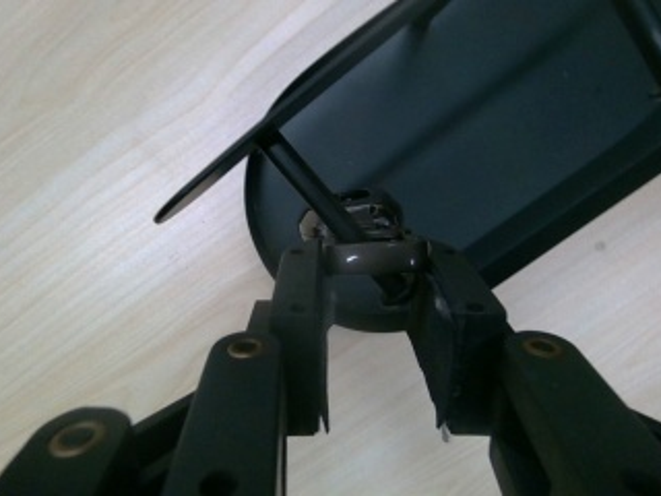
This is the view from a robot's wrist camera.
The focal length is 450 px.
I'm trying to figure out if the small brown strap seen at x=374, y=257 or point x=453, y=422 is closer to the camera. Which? Comparing the small brown strap seen at x=374, y=257 with point x=453, y=422, the nearer to the camera is point x=453, y=422.
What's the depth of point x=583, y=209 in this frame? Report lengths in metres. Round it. The distance from the camera to point x=583, y=209 is 0.26 m.
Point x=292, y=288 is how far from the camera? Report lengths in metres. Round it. Seen from the camera, point x=292, y=288 lies at a depth of 0.08 m.
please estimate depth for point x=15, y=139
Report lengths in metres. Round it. The depth of point x=15, y=139 is 0.25 m.
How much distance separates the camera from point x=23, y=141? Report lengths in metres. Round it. Point x=23, y=141 is at a depth of 0.25 m.
